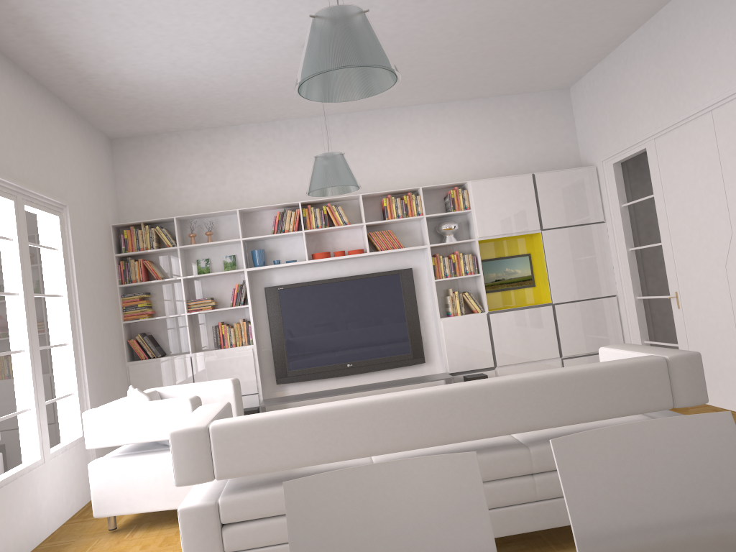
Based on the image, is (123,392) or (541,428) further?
(123,392)

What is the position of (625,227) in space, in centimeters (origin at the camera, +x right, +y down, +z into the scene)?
(273, -37, 676)

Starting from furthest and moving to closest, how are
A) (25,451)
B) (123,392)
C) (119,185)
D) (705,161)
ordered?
(119,185) > (123,392) > (705,161) > (25,451)

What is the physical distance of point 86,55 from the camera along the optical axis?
496 centimetres

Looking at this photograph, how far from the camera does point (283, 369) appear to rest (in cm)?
697

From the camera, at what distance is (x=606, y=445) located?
5.24 feet

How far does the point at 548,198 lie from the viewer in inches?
280

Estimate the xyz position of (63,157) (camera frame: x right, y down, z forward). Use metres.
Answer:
(-2.70, -0.94, 5.65)

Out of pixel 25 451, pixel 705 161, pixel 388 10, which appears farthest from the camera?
pixel 705 161

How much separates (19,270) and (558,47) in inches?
201

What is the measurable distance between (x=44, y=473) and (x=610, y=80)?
625cm

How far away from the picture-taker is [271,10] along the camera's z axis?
4625mm

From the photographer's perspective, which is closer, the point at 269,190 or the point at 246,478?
the point at 246,478

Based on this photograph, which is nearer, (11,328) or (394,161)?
(11,328)

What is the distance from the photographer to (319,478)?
1.54 metres

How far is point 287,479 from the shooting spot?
3072mm

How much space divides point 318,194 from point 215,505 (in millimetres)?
3026

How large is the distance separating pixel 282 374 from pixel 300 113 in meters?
2.91

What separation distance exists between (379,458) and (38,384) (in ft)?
9.11

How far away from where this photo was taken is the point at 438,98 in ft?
24.0

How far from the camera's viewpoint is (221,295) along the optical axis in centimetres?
705

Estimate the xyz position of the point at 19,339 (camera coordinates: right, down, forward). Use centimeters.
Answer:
(-245, 54, 448)

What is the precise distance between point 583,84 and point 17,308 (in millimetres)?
6115
